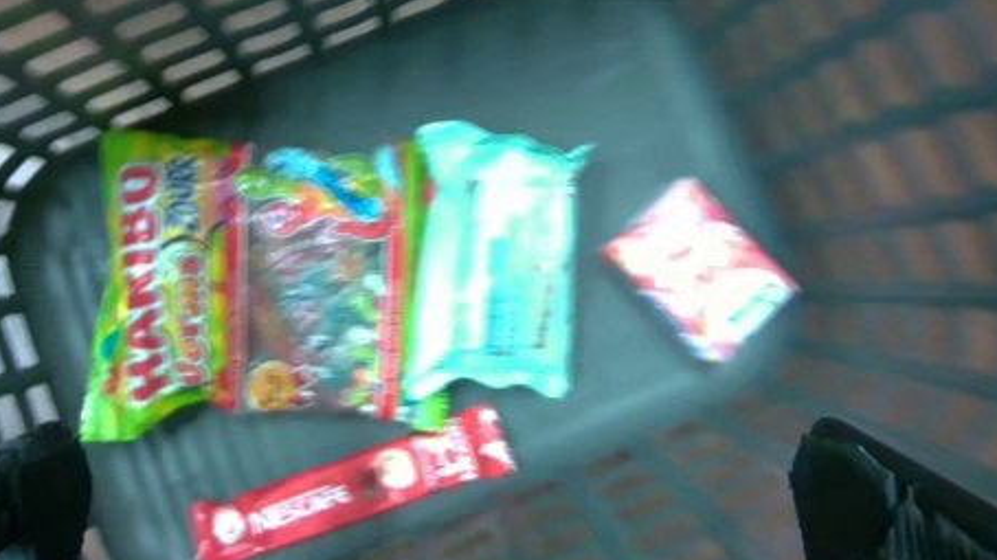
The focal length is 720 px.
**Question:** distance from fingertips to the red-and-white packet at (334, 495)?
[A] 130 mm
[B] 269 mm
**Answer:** B

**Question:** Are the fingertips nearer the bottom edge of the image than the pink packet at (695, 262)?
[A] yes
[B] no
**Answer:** A

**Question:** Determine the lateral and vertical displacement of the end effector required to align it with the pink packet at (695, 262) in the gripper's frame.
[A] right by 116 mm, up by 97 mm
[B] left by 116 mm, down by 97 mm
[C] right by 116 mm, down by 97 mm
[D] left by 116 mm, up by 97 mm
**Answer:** C

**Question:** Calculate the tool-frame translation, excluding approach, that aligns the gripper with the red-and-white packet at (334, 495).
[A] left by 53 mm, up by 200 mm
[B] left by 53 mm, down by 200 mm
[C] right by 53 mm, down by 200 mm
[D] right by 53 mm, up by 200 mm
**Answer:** B

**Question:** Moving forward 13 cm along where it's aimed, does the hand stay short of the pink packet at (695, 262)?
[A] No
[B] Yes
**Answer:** B

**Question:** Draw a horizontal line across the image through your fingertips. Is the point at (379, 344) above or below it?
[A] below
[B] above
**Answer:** B

